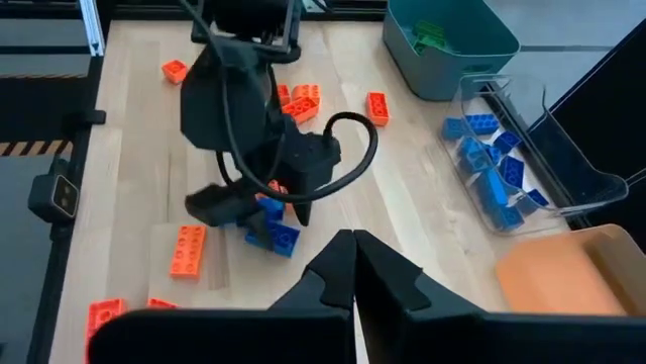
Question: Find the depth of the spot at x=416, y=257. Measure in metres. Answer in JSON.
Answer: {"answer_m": 0.460}

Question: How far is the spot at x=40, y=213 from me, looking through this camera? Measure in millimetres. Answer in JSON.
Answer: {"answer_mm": 380}

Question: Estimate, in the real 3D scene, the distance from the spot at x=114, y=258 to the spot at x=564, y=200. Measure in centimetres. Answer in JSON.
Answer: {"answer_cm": 66.5}

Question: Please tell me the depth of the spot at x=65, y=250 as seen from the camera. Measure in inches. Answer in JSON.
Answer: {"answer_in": 15.6}

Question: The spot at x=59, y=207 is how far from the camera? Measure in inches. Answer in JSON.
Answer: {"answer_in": 15.1}

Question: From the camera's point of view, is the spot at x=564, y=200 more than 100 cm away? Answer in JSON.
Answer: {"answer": false}

